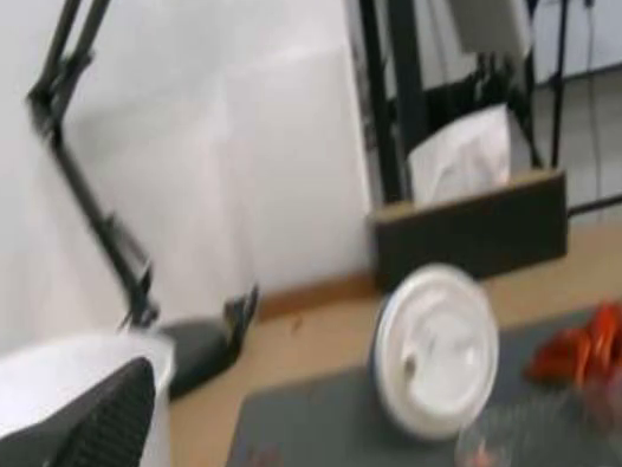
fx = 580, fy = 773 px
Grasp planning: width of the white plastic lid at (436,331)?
0.091 meters
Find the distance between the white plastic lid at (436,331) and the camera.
0.401 meters
